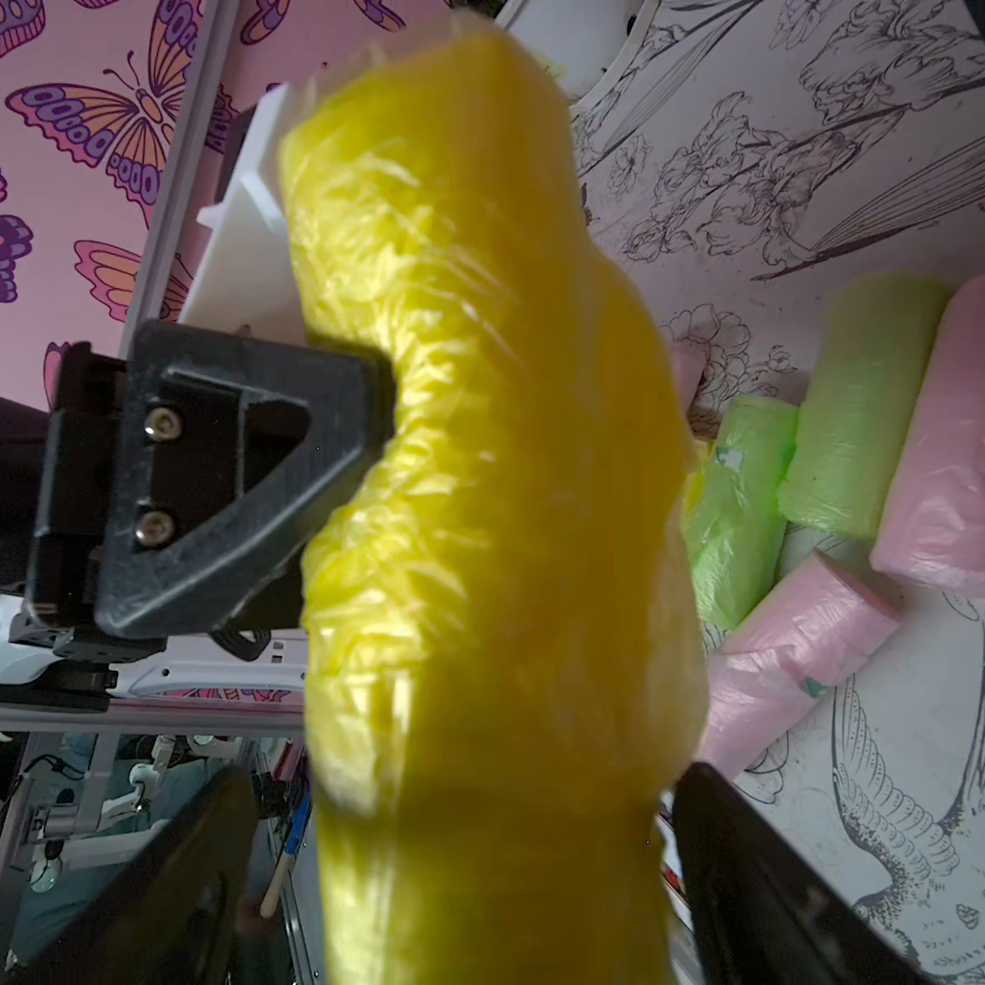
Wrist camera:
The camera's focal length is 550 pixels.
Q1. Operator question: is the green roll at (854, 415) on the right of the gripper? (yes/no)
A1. Yes.

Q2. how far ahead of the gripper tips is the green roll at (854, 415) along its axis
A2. Close to 21.7 centimeters.

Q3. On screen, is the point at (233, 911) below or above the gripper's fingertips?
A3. In the photo, the point at (233, 911) is below the gripper's fingertips.

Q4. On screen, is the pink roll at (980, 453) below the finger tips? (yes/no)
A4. No.

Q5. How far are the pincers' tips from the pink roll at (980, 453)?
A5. I estimate 28.3 centimeters.

